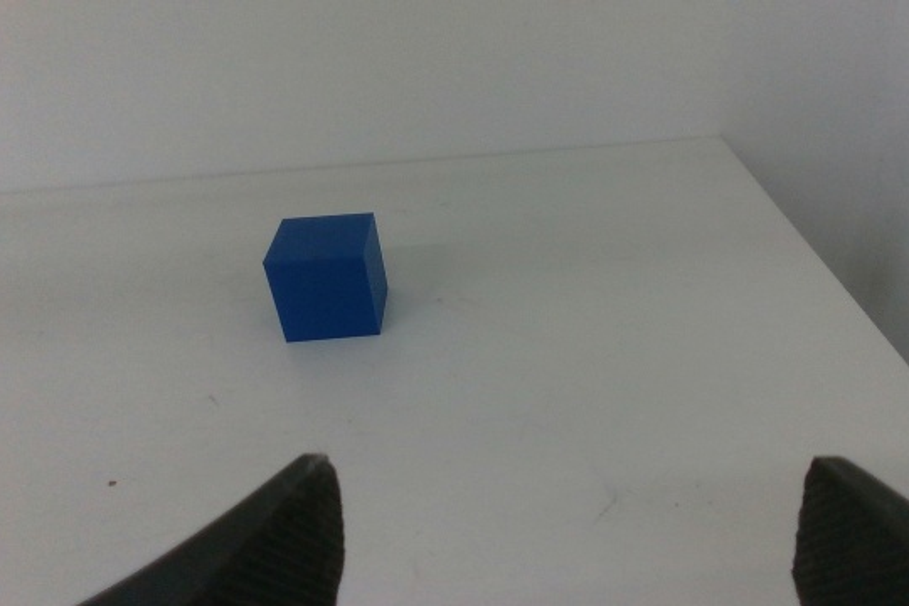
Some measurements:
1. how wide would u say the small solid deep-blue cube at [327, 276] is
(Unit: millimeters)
The small solid deep-blue cube at [327, 276] is approximately 61 millimeters in width.
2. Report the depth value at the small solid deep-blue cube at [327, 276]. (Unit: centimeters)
Along the camera's viewing axis, the small solid deep-blue cube at [327, 276] is 39.2 centimeters out.
